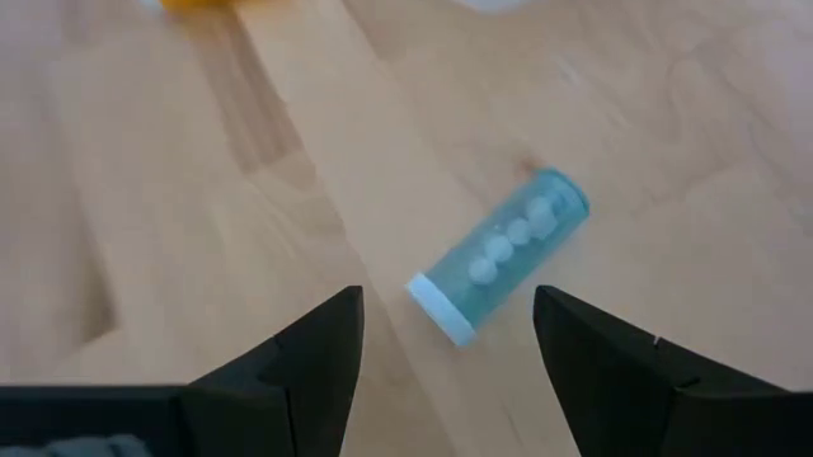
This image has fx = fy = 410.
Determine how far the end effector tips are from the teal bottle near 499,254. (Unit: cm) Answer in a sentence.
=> The Euclidean distance from the gripper fingertips to the teal bottle near 499,254 is 3cm.
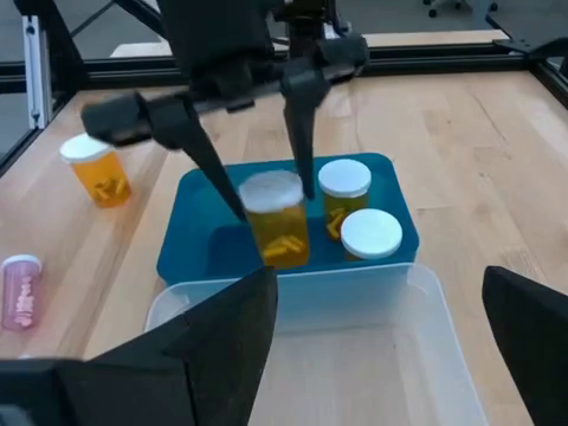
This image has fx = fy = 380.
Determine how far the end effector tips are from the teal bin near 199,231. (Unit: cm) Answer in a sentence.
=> The Euclidean distance from the gripper fingertips to the teal bin near 199,231 is 27cm.
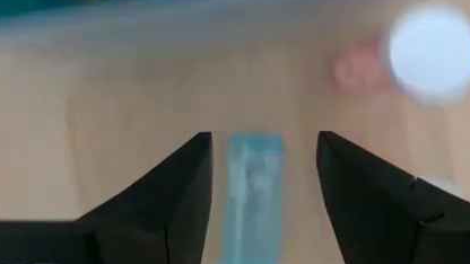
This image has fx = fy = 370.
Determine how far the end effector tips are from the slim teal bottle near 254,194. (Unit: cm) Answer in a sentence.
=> The Euclidean distance from the gripper fingertips to the slim teal bottle near 254,194 is 6cm.
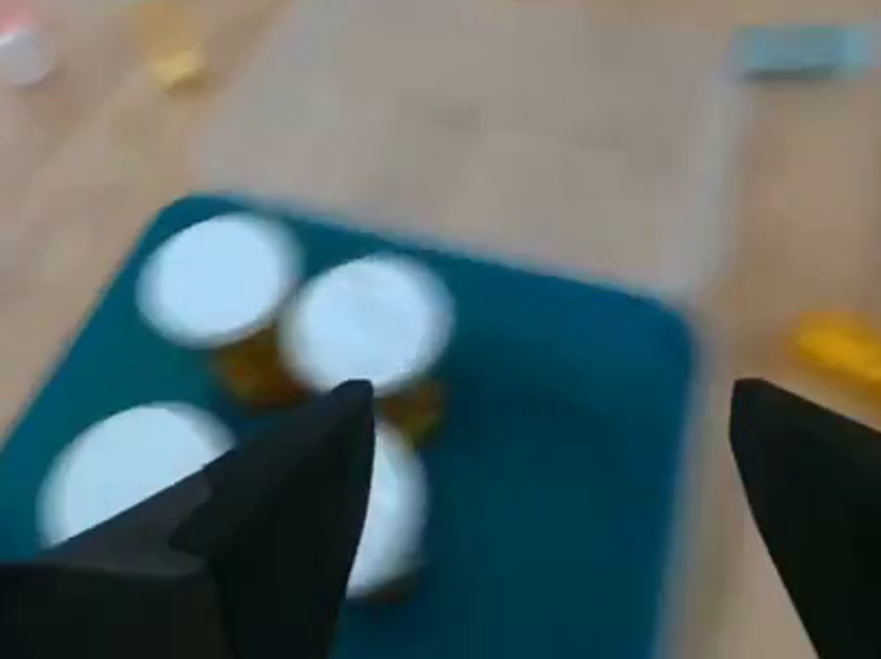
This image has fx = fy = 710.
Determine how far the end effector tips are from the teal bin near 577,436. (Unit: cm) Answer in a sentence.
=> The Euclidean distance from the gripper fingertips to the teal bin near 577,436 is 16cm.
